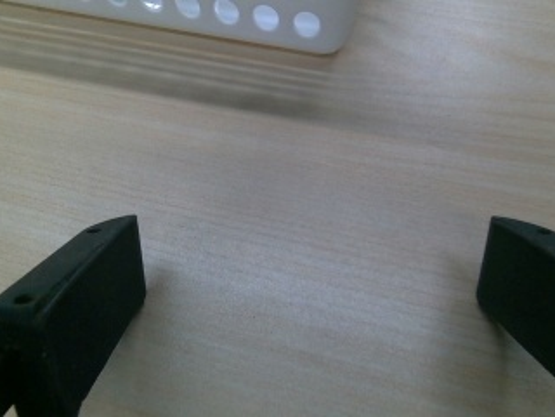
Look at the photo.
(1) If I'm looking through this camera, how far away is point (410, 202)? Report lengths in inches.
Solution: 4.5 inches
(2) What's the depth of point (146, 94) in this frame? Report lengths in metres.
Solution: 0.134 metres
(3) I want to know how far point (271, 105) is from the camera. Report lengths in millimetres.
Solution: 132 millimetres
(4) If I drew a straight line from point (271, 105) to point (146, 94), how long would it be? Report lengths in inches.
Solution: 1.8 inches
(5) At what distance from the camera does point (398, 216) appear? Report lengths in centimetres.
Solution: 11.2 centimetres
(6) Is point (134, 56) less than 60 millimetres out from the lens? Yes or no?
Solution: No
